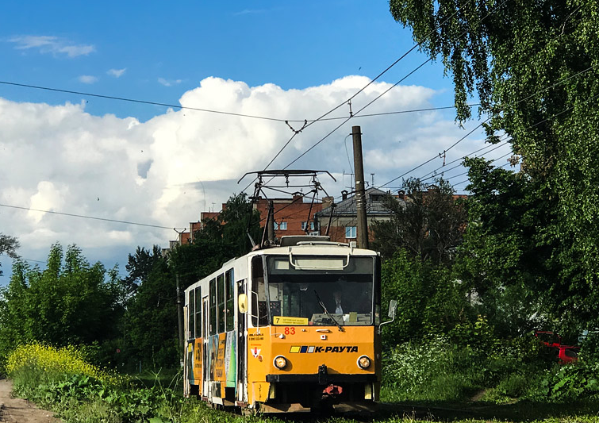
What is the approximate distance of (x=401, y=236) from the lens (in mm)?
71441

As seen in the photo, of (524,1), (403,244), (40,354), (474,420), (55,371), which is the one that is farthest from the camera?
(403,244)

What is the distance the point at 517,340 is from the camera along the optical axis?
99.6 ft

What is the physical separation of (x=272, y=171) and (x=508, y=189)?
664cm

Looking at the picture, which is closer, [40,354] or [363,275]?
[363,275]

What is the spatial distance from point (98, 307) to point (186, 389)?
27.9 metres

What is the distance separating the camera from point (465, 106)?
25.4 m

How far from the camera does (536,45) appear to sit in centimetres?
2260

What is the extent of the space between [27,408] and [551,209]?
45.3 feet

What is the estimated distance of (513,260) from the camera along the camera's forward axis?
24.1m

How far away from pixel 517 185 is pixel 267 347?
11535mm

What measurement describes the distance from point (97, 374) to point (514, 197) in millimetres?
14533

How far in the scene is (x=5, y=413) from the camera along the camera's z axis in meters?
18.6

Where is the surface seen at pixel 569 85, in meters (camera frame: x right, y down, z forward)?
(5.94, -2.78, 20.45)

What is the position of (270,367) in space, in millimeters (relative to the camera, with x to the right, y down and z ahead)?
(-499, 2672, 16056)

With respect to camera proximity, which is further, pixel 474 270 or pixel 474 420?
pixel 474 270

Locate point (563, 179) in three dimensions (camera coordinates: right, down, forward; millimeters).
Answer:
(5522, -663, 19416)

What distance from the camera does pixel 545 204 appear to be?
24353 mm

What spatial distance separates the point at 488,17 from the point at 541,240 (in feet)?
19.8

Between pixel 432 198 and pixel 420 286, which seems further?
pixel 432 198

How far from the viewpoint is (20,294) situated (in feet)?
168

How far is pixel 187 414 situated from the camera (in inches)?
644

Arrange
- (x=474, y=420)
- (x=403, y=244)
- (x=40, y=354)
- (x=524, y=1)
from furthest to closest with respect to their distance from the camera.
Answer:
(x=403, y=244) > (x=40, y=354) > (x=524, y=1) > (x=474, y=420)
